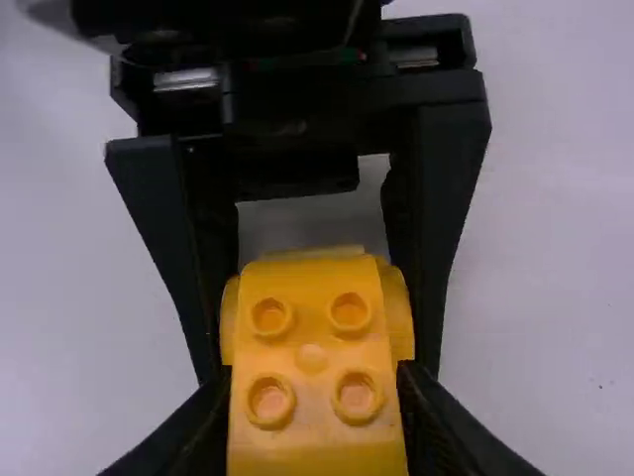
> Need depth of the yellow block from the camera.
about 3.2 inches
